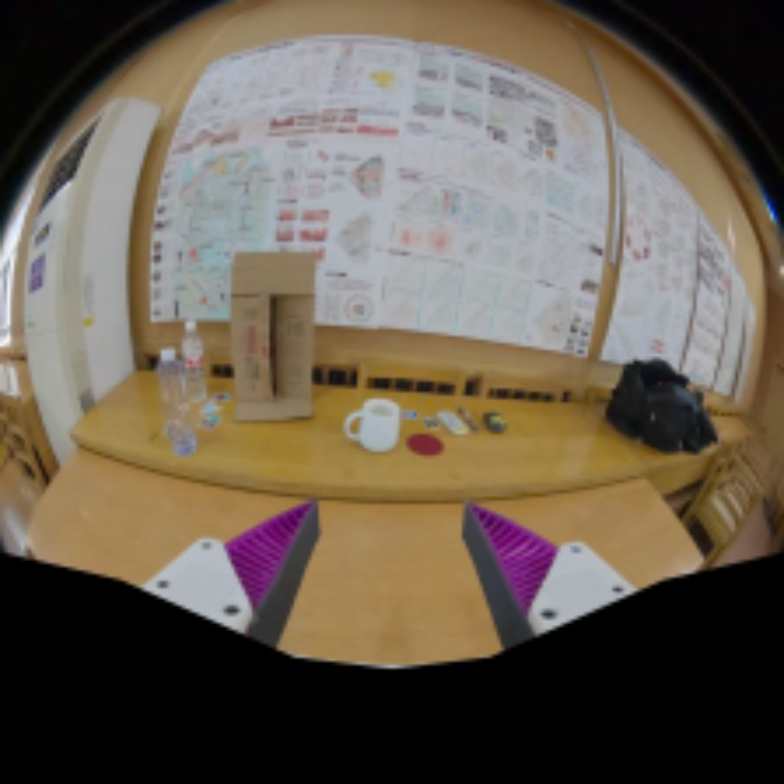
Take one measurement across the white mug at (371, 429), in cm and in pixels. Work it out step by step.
Physical size ≈ 11.0 cm
Endpoints: (371, 400), (371, 449)
Apparent size = 449 − 400 = 49 px
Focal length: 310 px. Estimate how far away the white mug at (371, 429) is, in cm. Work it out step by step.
Distance from the camera = focal length × physical size ÷ apparent size = 310 × 11.0 ÷ 49 = 69.6 cm
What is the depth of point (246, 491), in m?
0.559
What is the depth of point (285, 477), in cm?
56.2
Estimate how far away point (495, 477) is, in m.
0.644
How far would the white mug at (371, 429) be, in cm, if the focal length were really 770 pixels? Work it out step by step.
Distance from the camera = focal length × physical size ÷ apparent size = 770 × 11.0 ÷ 49 = 172.9 cm
